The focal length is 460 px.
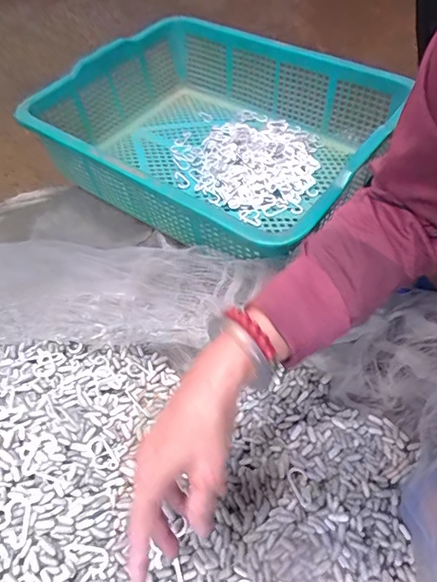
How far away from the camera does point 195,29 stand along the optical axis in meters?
0.78

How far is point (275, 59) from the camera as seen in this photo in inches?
29.77

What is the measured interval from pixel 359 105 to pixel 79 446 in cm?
62.2

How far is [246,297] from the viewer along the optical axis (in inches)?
21.10

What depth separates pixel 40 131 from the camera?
0.62 metres

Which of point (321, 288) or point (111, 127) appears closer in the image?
point (321, 288)

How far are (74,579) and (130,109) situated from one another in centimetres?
73.2

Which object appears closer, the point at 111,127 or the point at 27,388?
the point at 27,388

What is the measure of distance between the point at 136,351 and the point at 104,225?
23.9 centimetres

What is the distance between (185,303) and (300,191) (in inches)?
10.47

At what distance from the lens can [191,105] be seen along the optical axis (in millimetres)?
852

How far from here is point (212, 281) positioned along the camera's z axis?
1.778ft

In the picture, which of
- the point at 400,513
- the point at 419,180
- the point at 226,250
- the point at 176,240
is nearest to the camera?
the point at 419,180

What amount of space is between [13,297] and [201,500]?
0.39m

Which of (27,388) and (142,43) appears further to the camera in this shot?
(142,43)

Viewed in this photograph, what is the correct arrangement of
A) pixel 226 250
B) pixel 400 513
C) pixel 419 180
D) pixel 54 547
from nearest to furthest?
pixel 419 180 < pixel 54 547 < pixel 400 513 < pixel 226 250

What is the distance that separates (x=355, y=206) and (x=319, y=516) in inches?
10.44

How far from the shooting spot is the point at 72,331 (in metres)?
0.53

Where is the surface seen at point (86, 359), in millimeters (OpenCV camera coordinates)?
(-144, 75, 501)

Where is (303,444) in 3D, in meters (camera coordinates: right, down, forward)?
(0.084, 0.151, 0.450)

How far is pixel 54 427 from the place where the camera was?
42.5 centimetres

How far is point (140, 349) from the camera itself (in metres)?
0.53

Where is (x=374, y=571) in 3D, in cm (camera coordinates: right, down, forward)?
(12.8, 23.1, 37.7)
